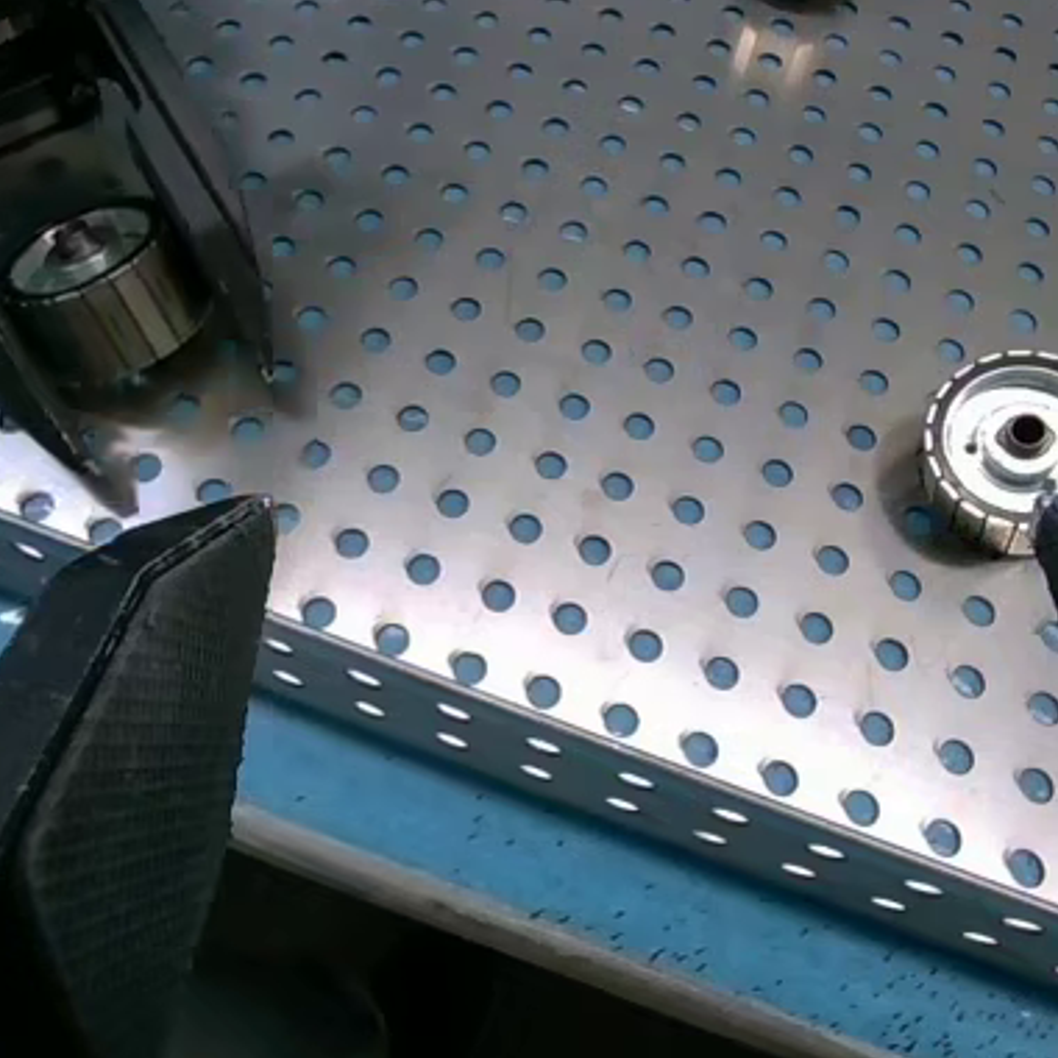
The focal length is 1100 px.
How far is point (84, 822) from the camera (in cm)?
6.4
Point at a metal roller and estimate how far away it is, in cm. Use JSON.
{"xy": [104, 302], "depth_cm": 21.6}
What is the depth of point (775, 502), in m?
0.227
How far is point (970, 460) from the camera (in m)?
0.214
